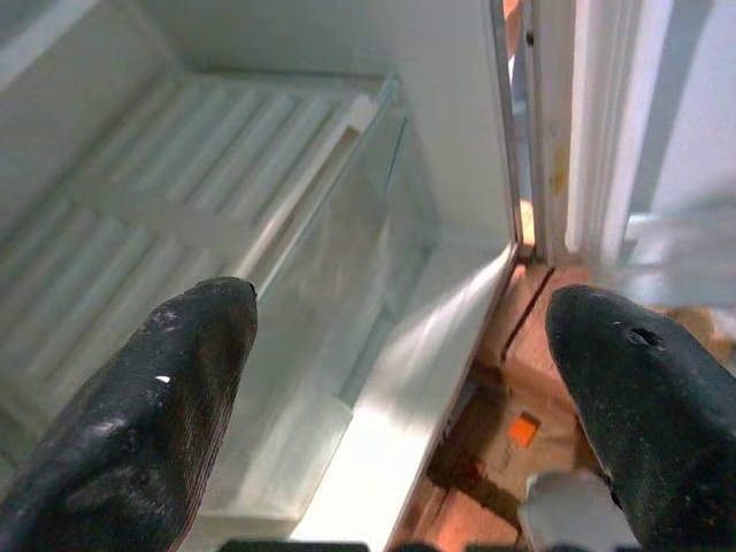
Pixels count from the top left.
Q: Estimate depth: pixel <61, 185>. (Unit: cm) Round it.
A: 42 centimetres.
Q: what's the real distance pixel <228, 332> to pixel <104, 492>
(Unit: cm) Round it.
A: 3 centimetres.
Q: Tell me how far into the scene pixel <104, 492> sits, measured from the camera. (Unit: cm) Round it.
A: 5 centimetres.
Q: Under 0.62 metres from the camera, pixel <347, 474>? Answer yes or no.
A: Yes.
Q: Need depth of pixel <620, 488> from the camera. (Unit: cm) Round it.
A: 8 centimetres.
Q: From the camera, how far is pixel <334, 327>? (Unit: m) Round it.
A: 0.42 metres.
